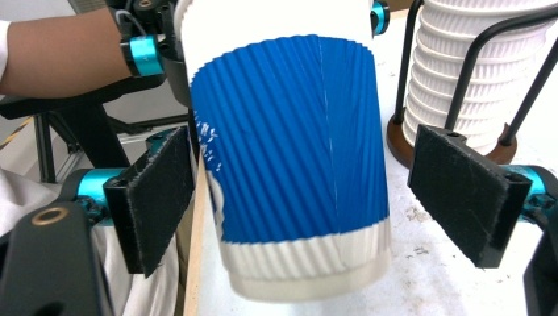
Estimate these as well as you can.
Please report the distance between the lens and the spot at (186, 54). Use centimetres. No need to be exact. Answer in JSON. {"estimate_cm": 10}
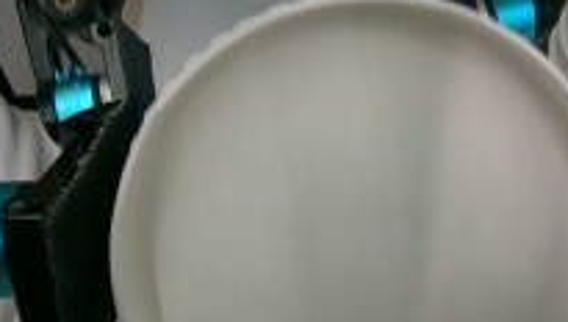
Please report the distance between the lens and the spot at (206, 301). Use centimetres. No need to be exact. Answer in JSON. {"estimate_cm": 8}
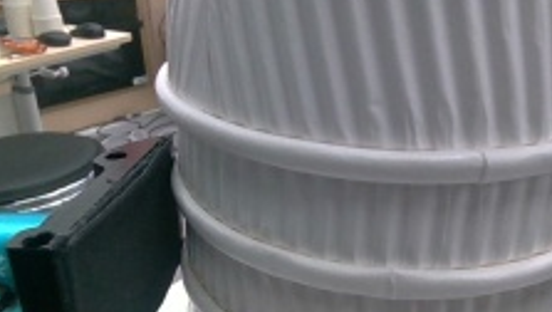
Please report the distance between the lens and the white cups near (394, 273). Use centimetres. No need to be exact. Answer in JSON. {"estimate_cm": 6}
